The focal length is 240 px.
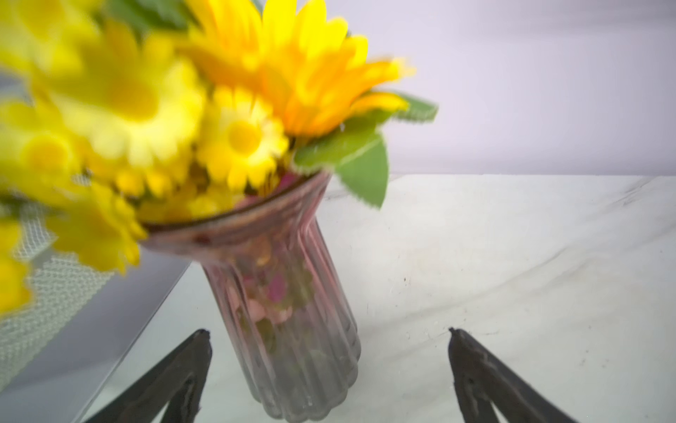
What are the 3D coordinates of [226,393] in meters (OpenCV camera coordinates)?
(-0.099, 0.161, 0.221)

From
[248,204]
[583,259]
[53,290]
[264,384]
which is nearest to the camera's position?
[248,204]

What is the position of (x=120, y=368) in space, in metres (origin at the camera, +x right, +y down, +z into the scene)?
(-0.223, 0.158, 0.250)

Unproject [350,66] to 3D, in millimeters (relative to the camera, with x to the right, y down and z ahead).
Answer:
(7, -49, 87)

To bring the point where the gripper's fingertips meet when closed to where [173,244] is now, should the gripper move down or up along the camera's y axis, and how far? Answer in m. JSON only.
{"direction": "up", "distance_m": 0.041}

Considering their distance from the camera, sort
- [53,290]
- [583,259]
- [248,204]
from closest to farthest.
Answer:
[248,204] → [53,290] → [583,259]

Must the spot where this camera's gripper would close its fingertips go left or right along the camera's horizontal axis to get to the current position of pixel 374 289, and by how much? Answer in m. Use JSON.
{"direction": "right", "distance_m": 0.050}

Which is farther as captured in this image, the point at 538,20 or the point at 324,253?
the point at 538,20

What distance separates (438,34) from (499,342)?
377 millimetres

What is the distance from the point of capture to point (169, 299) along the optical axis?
30.3 centimetres

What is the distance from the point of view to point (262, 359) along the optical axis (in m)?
0.14

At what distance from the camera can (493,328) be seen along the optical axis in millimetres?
236

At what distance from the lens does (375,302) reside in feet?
0.88

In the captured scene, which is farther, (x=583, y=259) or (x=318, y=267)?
(x=583, y=259)

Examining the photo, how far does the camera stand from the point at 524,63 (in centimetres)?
34.1

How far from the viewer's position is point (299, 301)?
0.417 ft

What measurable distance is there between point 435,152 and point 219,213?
0.44m

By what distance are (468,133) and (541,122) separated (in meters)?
0.10

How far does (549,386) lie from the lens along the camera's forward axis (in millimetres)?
198

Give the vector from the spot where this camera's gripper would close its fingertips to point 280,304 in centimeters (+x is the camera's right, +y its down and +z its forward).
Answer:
(-2.7, -0.5, 2.6)

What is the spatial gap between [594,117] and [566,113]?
0.04 meters

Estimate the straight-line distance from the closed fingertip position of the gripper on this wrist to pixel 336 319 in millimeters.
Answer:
65

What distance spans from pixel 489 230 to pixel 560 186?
0.17 meters

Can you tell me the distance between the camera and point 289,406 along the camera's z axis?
6.64 inches

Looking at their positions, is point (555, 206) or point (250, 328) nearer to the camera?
point (250, 328)

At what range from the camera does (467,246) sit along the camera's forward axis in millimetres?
312
